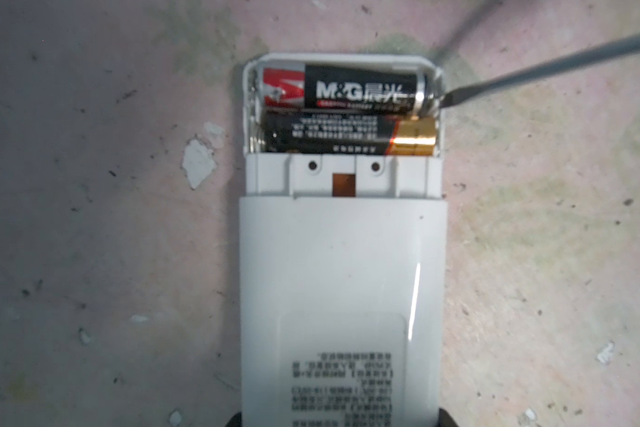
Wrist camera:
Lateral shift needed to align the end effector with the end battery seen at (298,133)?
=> left: 0.9 cm
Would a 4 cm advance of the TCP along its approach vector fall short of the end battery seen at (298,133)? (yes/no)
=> no
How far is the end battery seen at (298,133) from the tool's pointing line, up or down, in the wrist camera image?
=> up: 7.6 cm
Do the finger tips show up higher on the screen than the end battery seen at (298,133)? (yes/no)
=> no
